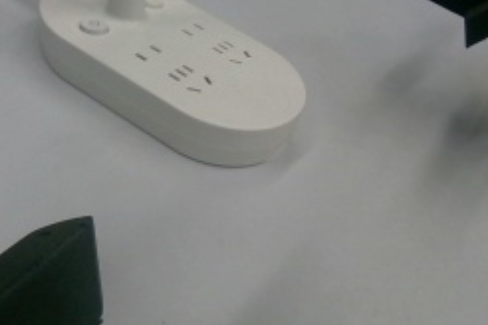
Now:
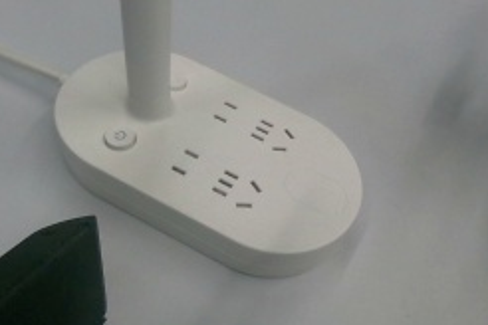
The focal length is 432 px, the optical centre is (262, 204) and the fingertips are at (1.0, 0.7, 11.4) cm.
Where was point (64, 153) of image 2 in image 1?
[41, 37]
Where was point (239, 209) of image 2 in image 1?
[188, 91]
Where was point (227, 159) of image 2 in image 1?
[186, 58]
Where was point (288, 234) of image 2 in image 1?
[231, 115]
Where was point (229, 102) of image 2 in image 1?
[197, 24]
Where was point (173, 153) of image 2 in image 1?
[139, 45]
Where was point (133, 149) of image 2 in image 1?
[104, 36]
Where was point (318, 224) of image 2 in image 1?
[259, 115]
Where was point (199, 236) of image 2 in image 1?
[149, 113]
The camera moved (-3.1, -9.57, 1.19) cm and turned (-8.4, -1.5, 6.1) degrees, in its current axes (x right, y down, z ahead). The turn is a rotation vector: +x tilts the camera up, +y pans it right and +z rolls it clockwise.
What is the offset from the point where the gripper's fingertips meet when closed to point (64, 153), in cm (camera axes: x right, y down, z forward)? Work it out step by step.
Match in image 1: (41, 37)
Lens distortion: small
Corrected for the turn = (41, 37) rotated by (8.4, 1.5, -6.1) degrees = (20, -12)
Parallax in y = -12 - 153 = -165 px
Pixels from centre = -12 - 204 = -216 px
Depth = (focal length * move down - pixels from centre * move ahead) / parallax = (432 * (-9.57) - (-216) * 1.19) / (-165) = (-4134.24 - (-257.04)) / (-165) = -3877.2 / (-165) = 23.5 cm
Right of the camera = (x - centre x) * depth / focal length = (64 - 262) * 23.5 / 432 = -10.8 cm
Down from the camera = (y - centre y) * depth / focal length = (153 - 204) * 23.5 / 432 = -2.8 cm
Offset = (right, down, depth) - fingertips = (-10.8, -2.8, 23.5) - (1.0, 0.7, 11.4) = (-11.8, -3.5, 12.1) cm
Between the fingers? no
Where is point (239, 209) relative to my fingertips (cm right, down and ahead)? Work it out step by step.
Match in image 1: (188, 91)
Lens distortion: small
Corrected for the turn = (188, 91) rotated by (8.4, 1.5, -6.1) degrees = (181, 29)
Parallax in y = 29 - 209 = -180 px
Pixels from centre = 29 - 204 = -175 px
Depth = (focal length * move down - pixels from centre * move ahead) / parallax = (432 * (-9.57) - (-175) * 1.19) / (-180) = (-4134.24 - (-208.25)) / (-180) = -3925.99 / (-180) = 21.8 cm
Right of the camera = (x - centre x) * depth / focal length = (239 - 262) * 21.8 / 432 = -1.2 cm
Down from the camera = (y - centre y) * depth / focal length = (209 - 204) * 21.8 / 432 = 0.3 cm
Offset = (right, down, depth) - fingertips = (-1.2, 0.3, 21.8) - (1.0, 0.7, 11.4) = (-2.2, -0.4, 10.4) cm
Between the fingers? no
